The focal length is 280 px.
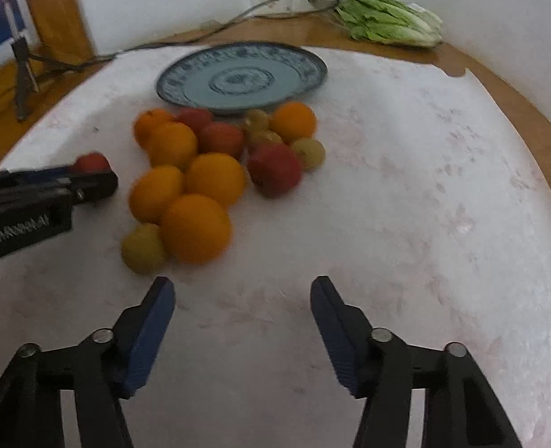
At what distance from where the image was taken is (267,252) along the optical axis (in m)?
0.151

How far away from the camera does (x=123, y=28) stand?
370mm

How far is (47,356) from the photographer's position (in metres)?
0.056

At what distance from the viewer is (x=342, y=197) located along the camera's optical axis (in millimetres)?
174

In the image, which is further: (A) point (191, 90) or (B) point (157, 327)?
(A) point (191, 90)

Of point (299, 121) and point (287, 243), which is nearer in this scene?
point (287, 243)

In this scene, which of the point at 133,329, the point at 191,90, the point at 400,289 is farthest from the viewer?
the point at 191,90

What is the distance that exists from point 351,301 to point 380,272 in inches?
0.94

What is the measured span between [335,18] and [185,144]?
41.5 cm

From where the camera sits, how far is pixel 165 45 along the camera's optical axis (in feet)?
1.219

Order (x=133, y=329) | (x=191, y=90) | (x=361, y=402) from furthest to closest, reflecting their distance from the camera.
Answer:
(x=191, y=90), (x=361, y=402), (x=133, y=329)

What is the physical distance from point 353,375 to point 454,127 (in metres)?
0.255

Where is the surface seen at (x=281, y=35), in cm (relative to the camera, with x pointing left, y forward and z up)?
(-1.9, 37.9, 30.7)

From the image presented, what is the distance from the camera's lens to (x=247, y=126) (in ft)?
0.615

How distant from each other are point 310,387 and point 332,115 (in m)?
0.207

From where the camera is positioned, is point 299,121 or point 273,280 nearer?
point 273,280

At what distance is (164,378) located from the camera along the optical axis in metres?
0.111

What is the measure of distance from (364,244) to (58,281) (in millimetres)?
191

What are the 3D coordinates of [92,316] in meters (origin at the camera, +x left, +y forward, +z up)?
(0.101, 0.125, -0.054)

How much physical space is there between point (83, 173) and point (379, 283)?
18.3 centimetres

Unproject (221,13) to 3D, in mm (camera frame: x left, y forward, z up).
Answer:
(95, 429, 420)

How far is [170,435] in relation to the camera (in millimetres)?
94

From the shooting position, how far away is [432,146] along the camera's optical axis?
0.667 ft
